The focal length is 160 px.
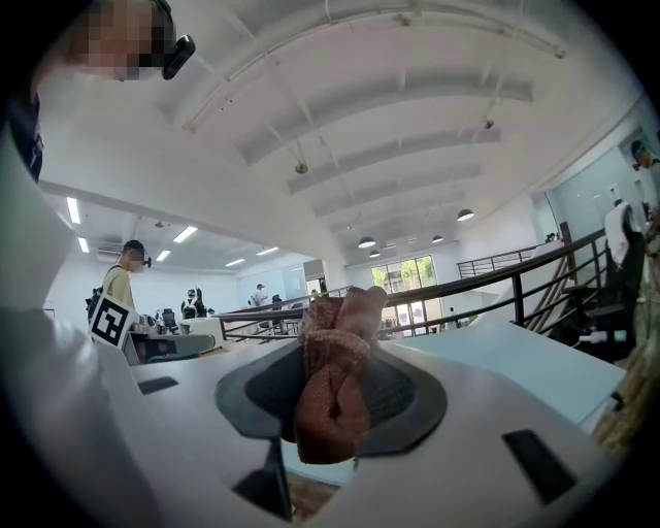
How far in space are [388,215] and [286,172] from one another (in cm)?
359.3

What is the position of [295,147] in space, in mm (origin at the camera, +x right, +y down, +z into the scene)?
(-634, -1927, 2261)

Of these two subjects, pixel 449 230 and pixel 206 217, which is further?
pixel 449 230

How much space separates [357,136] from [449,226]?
17.615 feet

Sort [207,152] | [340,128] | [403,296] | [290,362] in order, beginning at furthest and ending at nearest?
1. [340,128]
2. [207,152]
3. [403,296]
4. [290,362]

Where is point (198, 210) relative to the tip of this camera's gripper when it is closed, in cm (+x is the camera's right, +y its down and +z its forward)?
(-171.1, -69.9, 146.5)

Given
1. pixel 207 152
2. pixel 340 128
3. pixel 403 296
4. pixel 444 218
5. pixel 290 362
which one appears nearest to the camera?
pixel 290 362

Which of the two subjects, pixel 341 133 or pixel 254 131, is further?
pixel 341 133

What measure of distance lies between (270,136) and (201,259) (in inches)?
203.86

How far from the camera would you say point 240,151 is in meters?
2.193

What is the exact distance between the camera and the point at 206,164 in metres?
1.669

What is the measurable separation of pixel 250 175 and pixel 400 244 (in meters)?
5.945

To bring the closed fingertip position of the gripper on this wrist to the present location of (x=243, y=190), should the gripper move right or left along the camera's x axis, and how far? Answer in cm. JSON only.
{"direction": "left", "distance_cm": 153.1}

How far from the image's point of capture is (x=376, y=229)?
5.986m

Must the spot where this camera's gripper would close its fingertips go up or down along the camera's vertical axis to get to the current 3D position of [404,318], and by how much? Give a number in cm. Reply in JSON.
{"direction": "down", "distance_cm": 243.2}

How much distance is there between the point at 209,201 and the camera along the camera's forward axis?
1.731 metres

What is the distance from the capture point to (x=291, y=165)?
2.900 meters

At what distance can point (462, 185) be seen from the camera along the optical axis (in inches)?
143.79

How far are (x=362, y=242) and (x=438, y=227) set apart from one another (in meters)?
3.915

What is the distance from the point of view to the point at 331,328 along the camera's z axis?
0.095 m

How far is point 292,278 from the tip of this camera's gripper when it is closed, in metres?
5.691

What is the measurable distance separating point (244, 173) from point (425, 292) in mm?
3176

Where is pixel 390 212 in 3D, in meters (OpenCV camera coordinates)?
(1.989, -1.674, 5.065)

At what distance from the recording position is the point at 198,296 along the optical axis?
3.465 m

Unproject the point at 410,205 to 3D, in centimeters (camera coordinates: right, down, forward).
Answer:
(264.6, -188.4, 477.8)

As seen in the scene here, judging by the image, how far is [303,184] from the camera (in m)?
3.489

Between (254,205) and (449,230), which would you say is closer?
(254,205)
